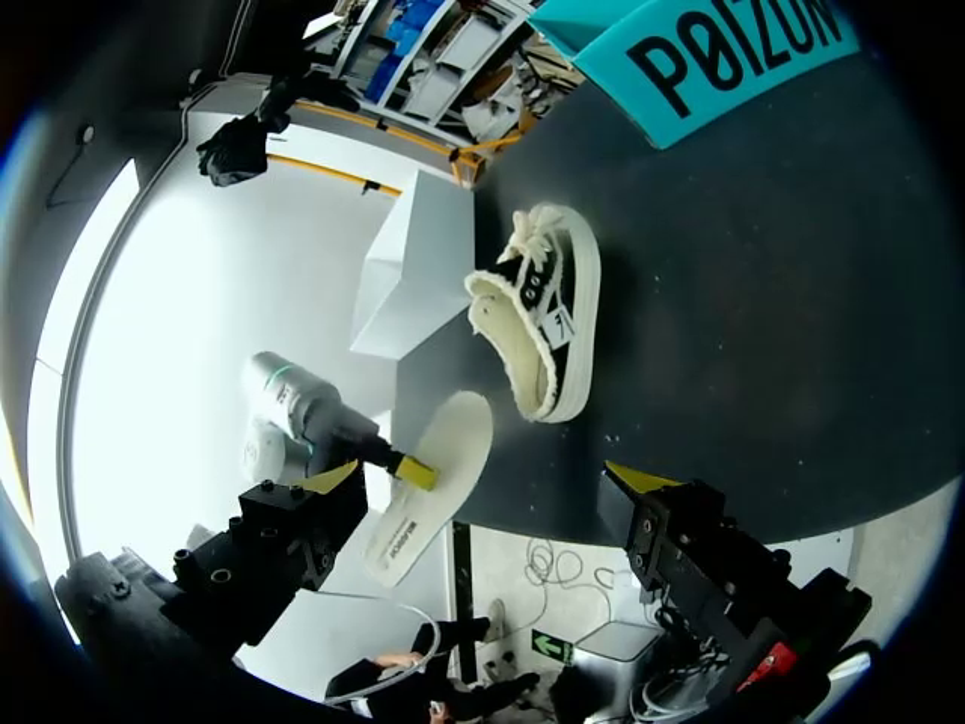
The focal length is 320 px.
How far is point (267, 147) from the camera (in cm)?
136.9
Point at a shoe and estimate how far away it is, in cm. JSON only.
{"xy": [534, 302], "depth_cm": 29.3}
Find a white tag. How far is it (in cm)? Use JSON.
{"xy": [558, 328], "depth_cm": 30.3}
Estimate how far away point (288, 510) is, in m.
0.063
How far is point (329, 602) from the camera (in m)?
1.208
